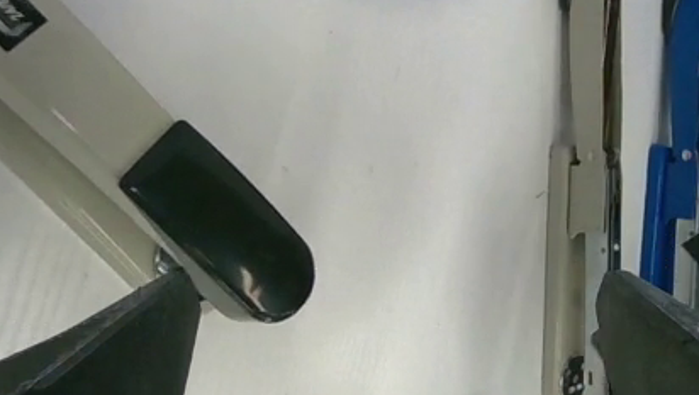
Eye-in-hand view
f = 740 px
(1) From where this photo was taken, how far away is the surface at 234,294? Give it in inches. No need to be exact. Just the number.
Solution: 8
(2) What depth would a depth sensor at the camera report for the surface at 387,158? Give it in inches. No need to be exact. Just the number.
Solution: 12
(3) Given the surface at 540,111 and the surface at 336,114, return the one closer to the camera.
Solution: surface at 336,114
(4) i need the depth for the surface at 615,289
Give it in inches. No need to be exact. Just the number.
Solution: 5
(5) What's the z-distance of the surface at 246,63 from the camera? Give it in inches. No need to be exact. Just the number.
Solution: 10
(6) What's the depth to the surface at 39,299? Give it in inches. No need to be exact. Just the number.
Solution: 9
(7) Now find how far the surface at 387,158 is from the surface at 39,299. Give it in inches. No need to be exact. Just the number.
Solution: 6
